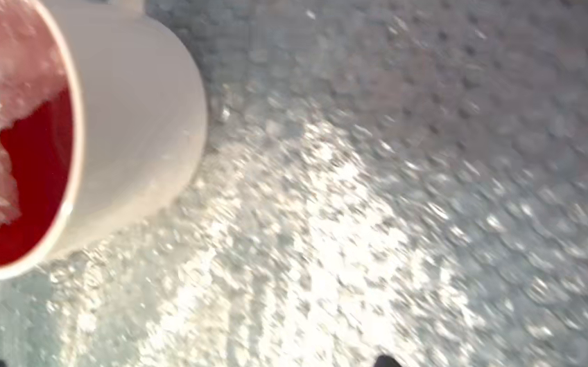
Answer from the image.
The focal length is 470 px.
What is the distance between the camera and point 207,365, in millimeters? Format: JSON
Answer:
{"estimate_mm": 214}
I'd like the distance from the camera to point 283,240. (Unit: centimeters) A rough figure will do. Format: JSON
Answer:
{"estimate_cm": 20}
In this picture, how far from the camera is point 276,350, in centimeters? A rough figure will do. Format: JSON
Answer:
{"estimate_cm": 21}
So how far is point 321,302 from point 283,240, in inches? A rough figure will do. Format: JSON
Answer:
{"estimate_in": 1}
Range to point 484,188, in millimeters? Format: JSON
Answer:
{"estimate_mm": 188}
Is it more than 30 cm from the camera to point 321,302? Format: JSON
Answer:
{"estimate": false}
